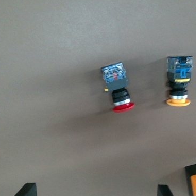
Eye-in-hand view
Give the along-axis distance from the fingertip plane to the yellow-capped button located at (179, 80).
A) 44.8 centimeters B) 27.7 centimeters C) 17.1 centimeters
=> C
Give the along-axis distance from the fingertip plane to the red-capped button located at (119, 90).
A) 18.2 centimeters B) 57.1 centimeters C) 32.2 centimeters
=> A
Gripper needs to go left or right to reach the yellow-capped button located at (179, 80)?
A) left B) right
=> B
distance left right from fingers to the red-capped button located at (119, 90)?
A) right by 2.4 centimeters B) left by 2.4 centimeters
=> A
